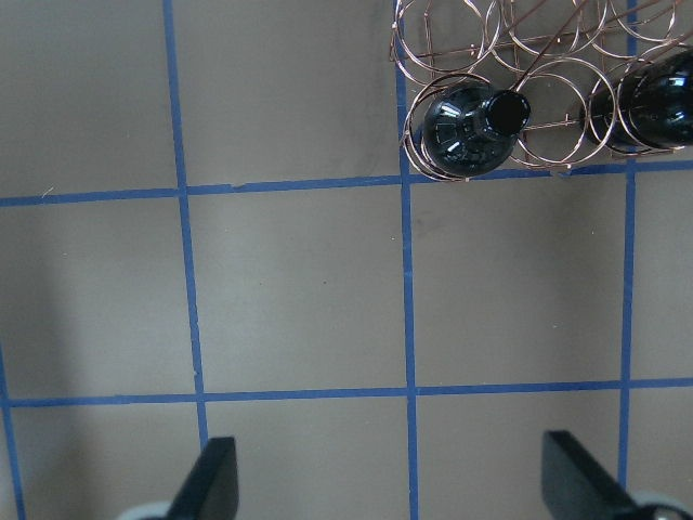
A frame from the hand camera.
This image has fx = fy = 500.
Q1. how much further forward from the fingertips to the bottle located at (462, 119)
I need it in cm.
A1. Close to 21.2 cm.

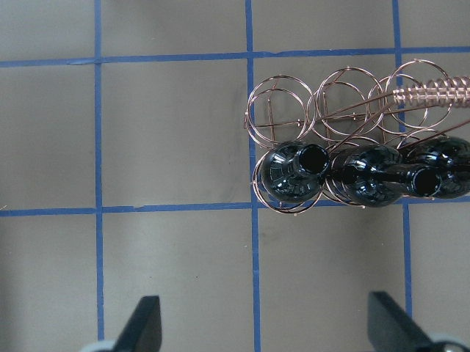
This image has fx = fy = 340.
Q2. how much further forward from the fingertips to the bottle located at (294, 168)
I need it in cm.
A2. Close to 13.9 cm.

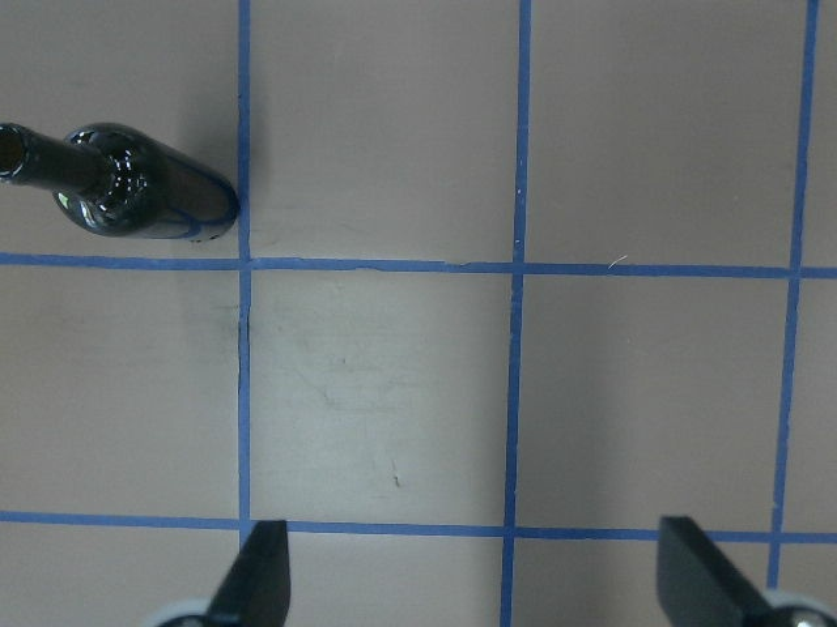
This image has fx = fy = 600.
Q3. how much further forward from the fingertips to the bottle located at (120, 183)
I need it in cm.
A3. Close to 21.6 cm.

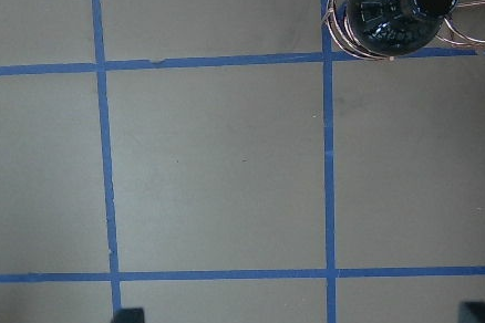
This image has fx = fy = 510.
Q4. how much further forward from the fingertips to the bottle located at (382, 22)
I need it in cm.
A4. Close to 22.4 cm.

